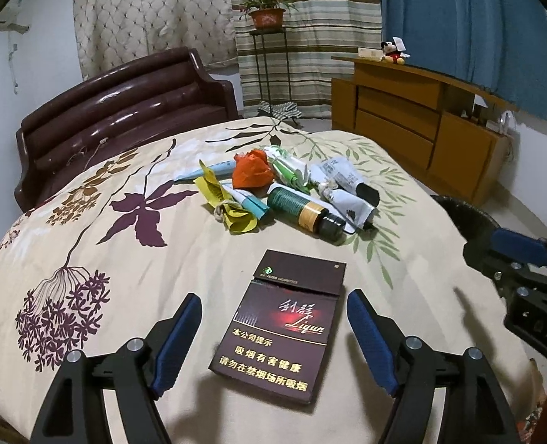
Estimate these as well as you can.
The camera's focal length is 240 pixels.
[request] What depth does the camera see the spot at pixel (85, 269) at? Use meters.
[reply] From the viewpoint of this photo, the spot at pixel (85, 269) is 0.182 metres away.
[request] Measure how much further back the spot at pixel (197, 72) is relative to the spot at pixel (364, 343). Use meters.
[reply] Seen from the camera, the spot at pixel (197, 72) lies further off than the spot at pixel (364, 343) by about 1.734 metres.
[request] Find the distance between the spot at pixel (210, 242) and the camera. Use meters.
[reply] Measured from the camera, the spot at pixel (210, 242) is 0.200 metres away.
